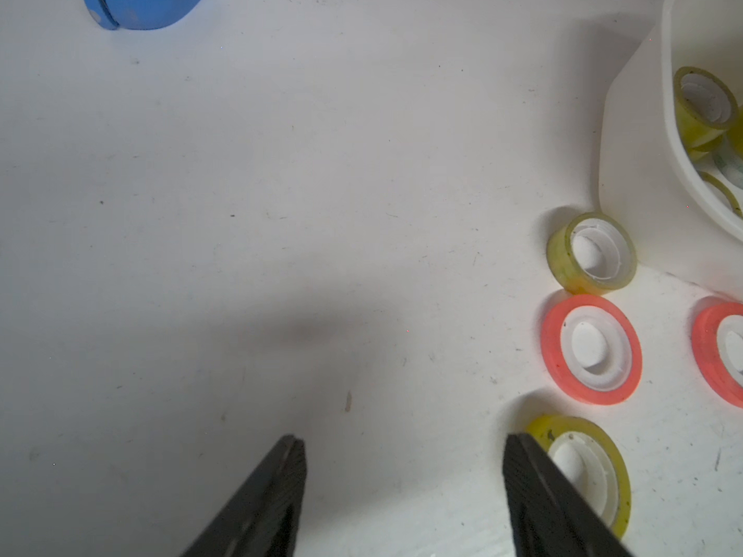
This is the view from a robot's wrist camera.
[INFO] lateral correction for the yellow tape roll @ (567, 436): right
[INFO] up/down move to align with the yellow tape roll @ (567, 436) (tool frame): 2.0 inches down
